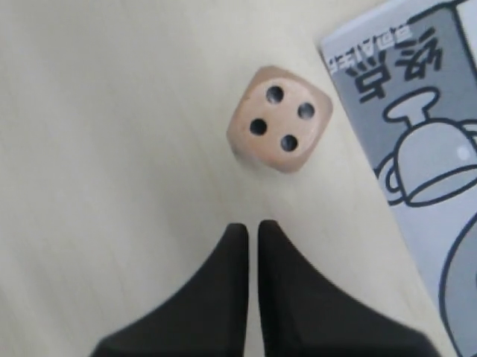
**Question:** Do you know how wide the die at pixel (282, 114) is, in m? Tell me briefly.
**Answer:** Width-wise, the die at pixel (282, 114) comes in at 0.029 m.

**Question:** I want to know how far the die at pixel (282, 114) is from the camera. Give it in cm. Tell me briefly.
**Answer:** The depth of the die at pixel (282, 114) is 11.9 cm.

